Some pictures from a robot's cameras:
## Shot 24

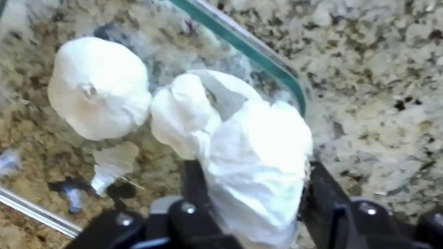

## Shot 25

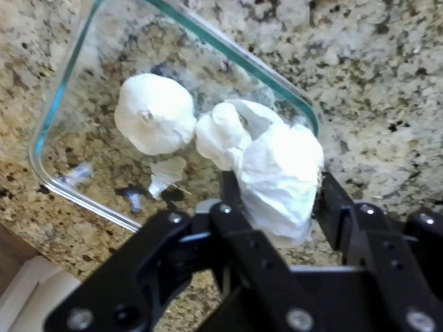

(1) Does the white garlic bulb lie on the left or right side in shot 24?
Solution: Left.
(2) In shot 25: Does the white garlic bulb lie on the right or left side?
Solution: Left.
